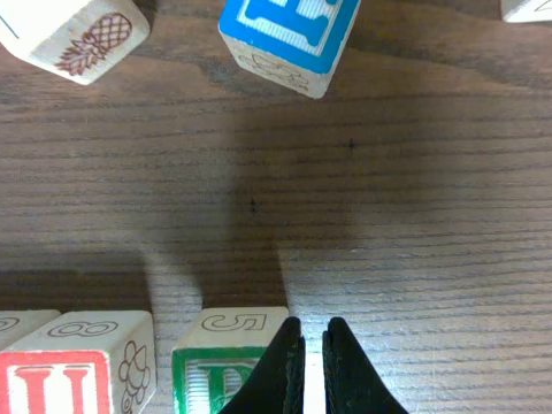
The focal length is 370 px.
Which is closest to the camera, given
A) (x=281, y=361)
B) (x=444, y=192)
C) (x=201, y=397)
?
(x=281, y=361)

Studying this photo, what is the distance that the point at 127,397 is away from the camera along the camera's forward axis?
0.366 ft

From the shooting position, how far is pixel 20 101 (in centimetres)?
13.0

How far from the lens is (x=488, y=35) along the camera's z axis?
4.59 inches

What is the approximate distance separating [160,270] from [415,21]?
4.69 inches

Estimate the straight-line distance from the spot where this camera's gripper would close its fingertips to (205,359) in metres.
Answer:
0.028

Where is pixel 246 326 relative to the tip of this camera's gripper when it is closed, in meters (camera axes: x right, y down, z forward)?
(-0.017, 0.002, 0.018)

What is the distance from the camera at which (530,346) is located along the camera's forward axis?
0.406 feet

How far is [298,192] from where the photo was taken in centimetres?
12.5

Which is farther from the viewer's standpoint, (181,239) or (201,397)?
(181,239)

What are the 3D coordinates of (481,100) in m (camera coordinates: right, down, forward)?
(0.068, -0.036, 0.118)

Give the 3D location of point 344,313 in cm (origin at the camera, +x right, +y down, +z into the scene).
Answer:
(2.4, 3.7, 12.8)

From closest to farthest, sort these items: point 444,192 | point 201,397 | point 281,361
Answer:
point 281,361
point 201,397
point 444,192

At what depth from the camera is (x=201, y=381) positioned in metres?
0.101

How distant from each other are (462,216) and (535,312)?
44mm

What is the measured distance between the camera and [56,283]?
0.439 feet

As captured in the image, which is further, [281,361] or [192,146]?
[192,146]

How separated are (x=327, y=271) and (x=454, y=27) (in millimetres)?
92

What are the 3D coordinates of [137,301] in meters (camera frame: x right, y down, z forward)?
(-0.047, 0.033, 0.132)

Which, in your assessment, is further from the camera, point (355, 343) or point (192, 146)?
point (192, 146)

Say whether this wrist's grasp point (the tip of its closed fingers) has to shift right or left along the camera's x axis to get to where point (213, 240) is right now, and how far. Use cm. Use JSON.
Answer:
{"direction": "left", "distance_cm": 2.9}

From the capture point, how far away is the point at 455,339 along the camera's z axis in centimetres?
12.6

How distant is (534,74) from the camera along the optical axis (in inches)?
4.58

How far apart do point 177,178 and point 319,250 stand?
0.174 ft

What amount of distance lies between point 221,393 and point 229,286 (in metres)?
0.037

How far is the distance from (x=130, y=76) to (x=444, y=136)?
10.5cm

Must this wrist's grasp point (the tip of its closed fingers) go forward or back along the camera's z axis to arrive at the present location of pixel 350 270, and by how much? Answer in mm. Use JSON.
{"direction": "forward", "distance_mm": 31}
